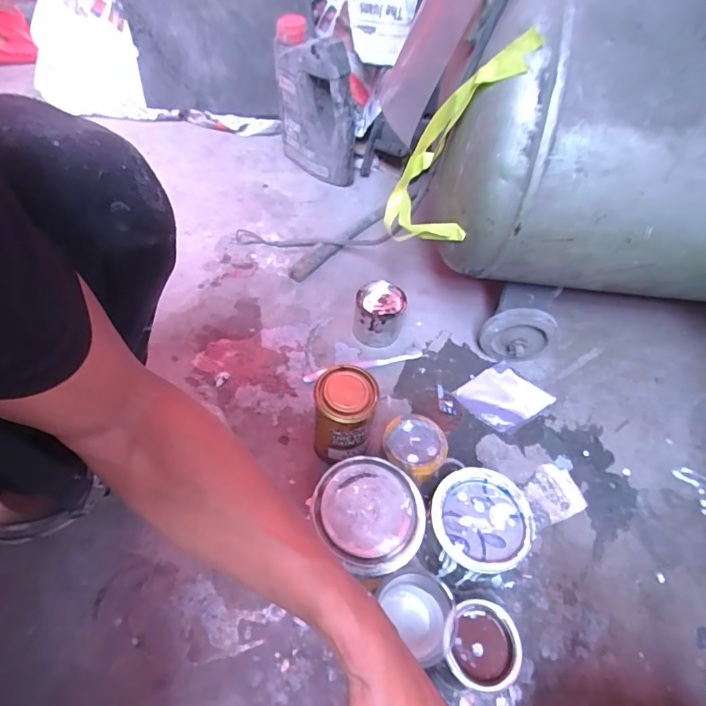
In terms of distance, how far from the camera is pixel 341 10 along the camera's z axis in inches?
33.53

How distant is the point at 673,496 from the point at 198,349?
694 mm

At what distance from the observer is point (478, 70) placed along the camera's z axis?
0.399 metres

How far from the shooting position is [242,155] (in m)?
1.014

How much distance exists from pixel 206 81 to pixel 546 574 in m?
1.148

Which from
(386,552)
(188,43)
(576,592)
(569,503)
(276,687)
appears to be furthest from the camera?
(188,43)

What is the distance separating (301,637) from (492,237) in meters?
0.463

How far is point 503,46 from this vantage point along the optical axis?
15.38 inches

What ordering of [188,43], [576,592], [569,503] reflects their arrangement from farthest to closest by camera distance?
[188,43]
[569,503]
[576,592]

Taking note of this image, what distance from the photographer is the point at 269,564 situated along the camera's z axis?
28.5 centimetres

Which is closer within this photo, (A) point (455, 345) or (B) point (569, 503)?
(B) point (569, 503)

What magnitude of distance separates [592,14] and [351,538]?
1.576 feet

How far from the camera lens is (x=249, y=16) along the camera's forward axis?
882mm

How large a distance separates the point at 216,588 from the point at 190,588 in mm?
28

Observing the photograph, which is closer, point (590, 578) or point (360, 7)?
point (590, 578)

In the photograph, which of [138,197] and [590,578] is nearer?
[138,197]

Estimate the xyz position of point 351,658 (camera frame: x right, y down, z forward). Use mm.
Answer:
(-1, 186, 277)

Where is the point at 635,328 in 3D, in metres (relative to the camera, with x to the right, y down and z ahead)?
(0.467, -0.040, 0.748)

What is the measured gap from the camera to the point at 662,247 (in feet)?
1.455

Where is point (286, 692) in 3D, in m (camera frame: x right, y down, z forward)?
(-0.067, 0.340, 0.454)

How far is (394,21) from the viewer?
764 millimetres

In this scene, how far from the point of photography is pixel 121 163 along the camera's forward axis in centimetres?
26.2

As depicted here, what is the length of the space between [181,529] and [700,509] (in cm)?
64.9
